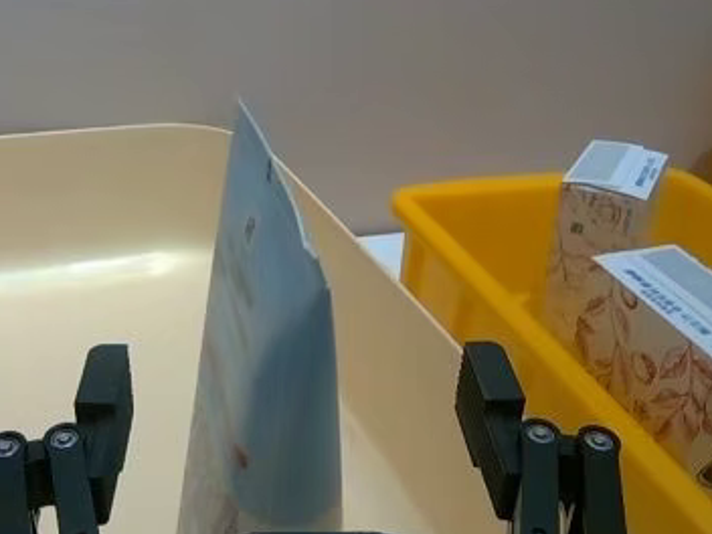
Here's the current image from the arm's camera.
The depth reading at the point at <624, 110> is 543 mm.
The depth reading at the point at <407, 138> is 489 mm.
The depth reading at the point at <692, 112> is 568 mm.
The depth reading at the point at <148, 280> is 422 mm.
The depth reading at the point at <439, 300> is 368 mm.
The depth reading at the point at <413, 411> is 302 mm.
